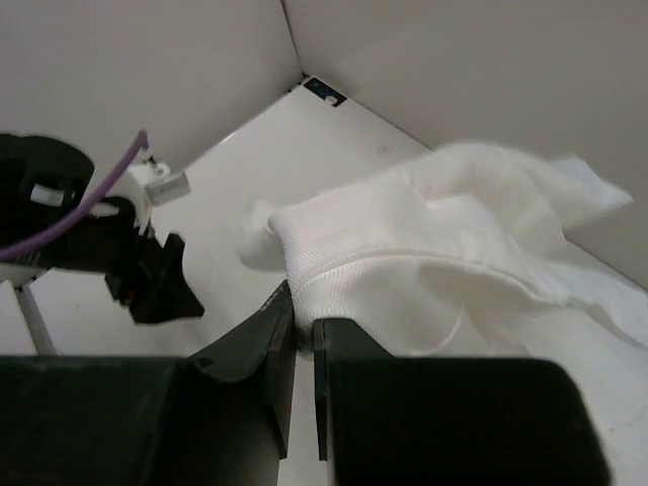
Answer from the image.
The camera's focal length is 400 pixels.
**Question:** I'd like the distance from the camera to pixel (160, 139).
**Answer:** 29.9 in.

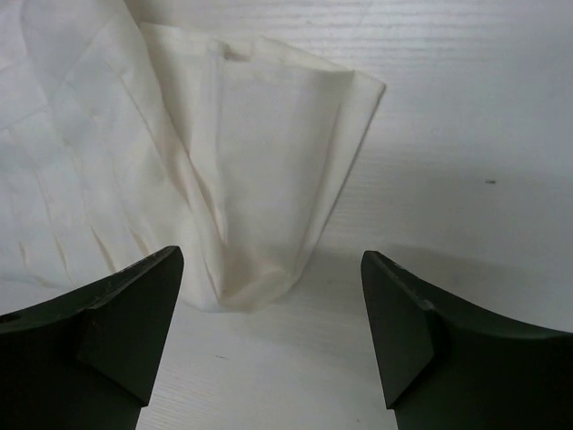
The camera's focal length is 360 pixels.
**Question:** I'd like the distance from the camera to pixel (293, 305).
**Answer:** 8.9 in.

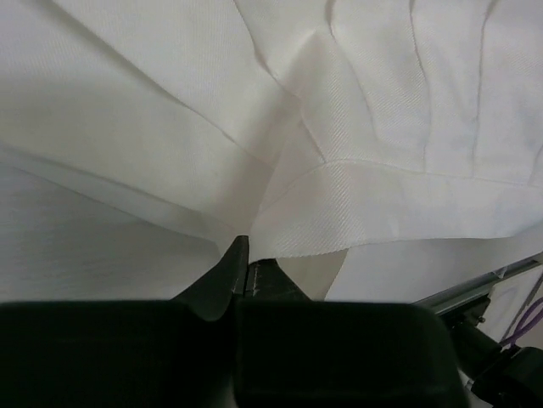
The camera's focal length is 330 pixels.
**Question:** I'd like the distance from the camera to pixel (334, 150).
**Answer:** 7.6 in.

